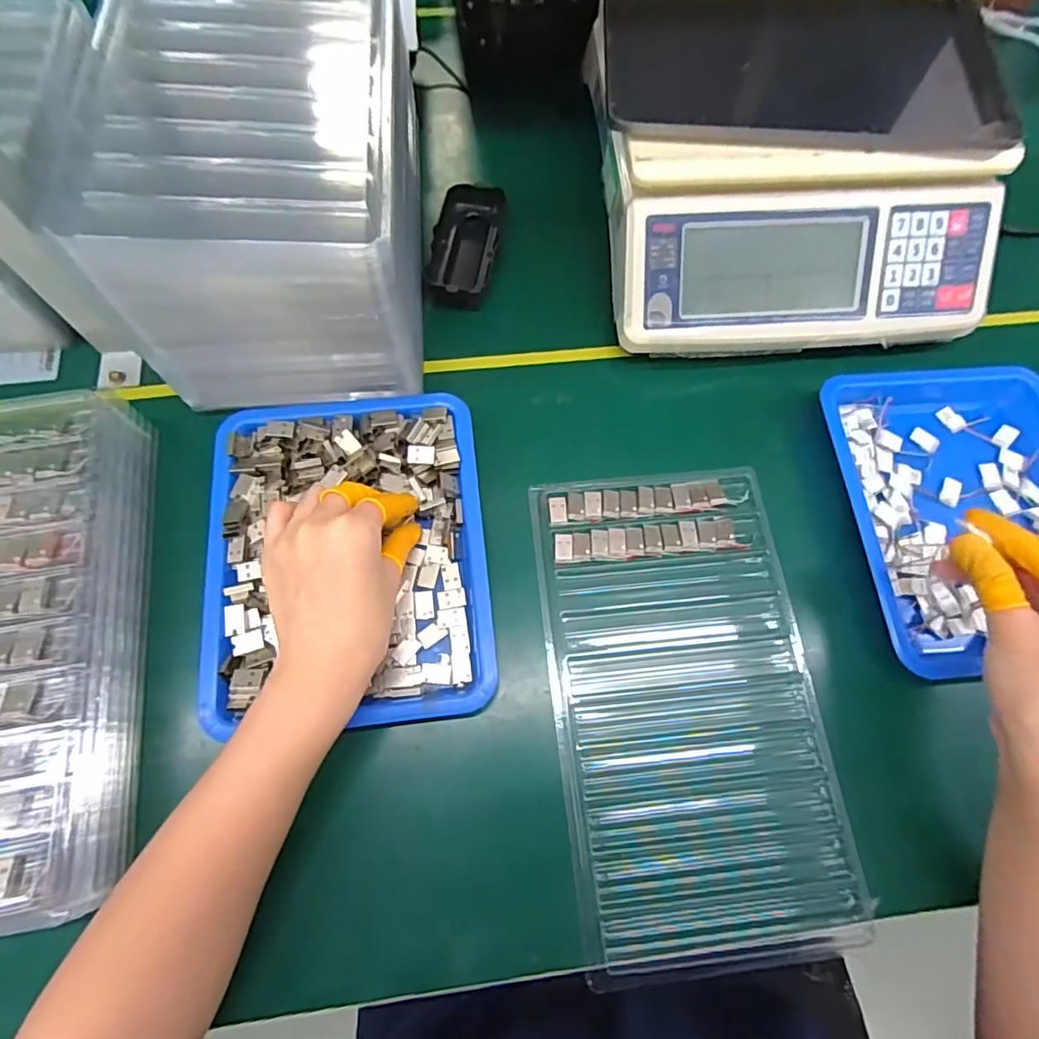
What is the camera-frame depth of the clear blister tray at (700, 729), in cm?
36.4
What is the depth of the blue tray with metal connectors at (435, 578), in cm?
37.4
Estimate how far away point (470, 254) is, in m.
0.460
